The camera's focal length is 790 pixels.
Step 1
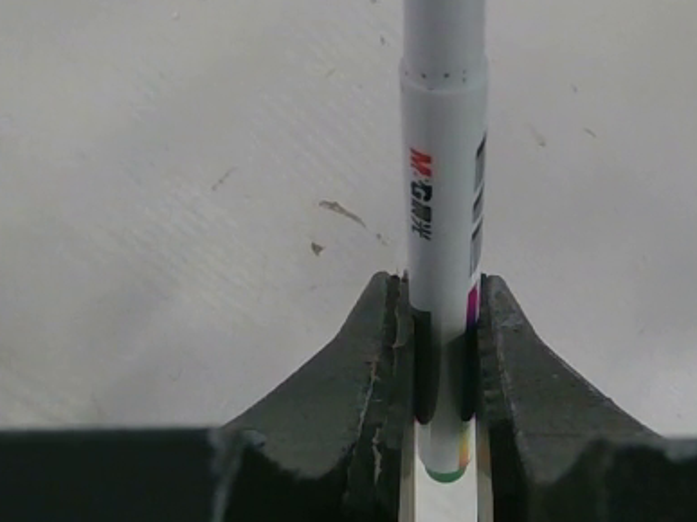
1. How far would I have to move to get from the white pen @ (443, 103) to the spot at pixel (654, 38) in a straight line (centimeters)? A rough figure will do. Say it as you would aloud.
thirty-two centimetres
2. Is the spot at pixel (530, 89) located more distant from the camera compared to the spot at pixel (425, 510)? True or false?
true
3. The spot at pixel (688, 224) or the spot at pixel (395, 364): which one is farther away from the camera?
the spot at pixel (688, 224)
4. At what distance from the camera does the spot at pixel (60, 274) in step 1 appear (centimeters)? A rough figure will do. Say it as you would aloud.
twenty-two centimetres
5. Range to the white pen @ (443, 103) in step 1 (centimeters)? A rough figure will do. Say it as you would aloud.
nine centimetres
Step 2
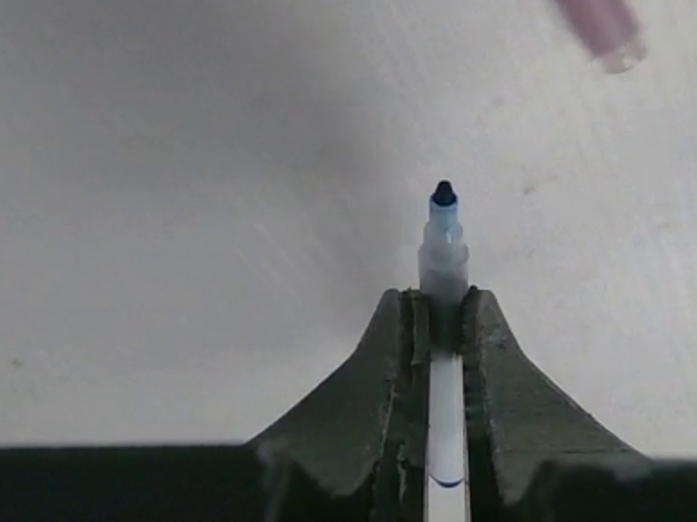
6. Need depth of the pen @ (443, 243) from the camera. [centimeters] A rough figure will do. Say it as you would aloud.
thirteen centimetres
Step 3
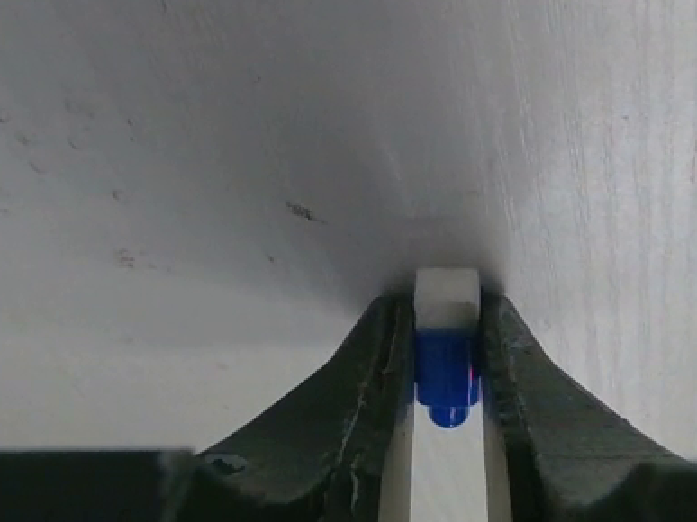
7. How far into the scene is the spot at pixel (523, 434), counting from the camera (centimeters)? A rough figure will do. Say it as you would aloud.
eight centimetres
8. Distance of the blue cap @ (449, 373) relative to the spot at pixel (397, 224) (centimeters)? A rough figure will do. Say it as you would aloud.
three centimetres
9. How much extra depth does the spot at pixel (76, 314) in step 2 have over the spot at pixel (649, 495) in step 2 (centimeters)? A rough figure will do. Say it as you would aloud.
seventeen centimetres
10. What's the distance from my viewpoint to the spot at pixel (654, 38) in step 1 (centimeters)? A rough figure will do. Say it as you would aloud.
thirty-six centimetres
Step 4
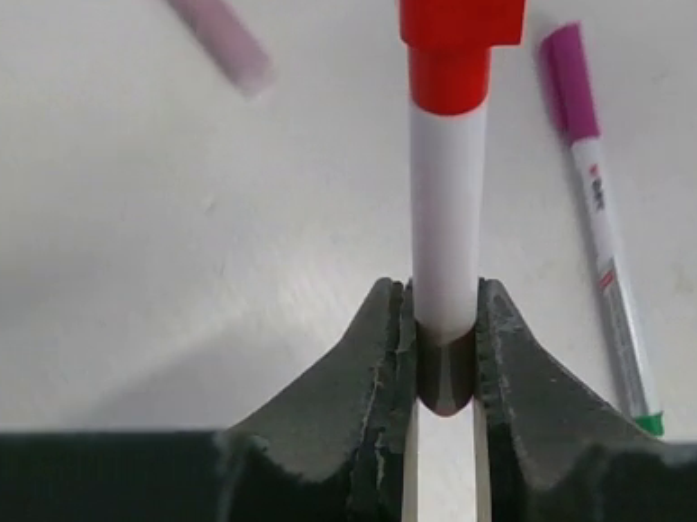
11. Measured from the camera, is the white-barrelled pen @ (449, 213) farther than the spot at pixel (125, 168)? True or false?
false
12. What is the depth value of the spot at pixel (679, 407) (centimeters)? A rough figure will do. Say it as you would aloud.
twenty-six centimetres
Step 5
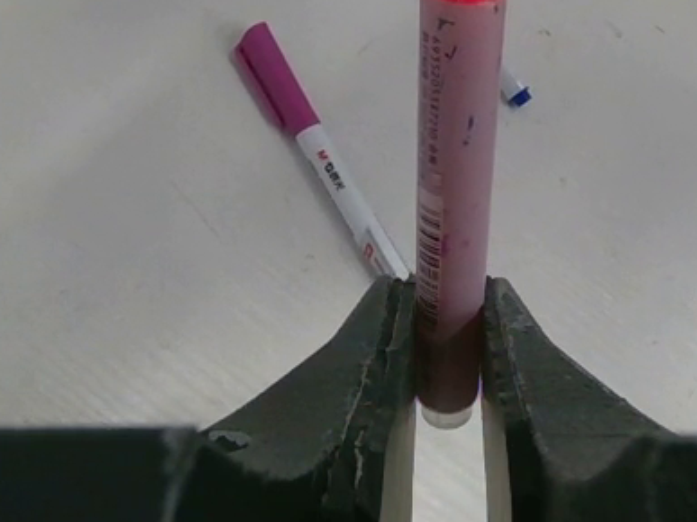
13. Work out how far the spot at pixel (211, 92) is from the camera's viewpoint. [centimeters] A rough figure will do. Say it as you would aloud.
twenty-seven centimetres
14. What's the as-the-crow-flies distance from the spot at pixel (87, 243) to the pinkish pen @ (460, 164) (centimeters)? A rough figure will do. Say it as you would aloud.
seventeen centimetres
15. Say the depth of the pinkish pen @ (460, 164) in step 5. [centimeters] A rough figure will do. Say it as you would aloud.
ten centimetres
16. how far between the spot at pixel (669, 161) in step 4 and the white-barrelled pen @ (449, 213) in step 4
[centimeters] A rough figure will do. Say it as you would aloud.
twenty-one centimetres
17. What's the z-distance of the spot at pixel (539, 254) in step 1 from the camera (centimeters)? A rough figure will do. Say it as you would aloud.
twenty-nine centimetres
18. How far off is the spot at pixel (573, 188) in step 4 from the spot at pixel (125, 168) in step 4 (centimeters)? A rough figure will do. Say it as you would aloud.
fourteen centimetres
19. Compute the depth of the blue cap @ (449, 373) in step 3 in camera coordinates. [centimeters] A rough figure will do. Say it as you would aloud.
fourteen centimetres
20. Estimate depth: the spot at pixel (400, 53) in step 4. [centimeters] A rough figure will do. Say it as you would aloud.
twenty-five centimetres
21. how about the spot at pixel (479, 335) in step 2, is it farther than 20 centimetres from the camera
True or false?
false
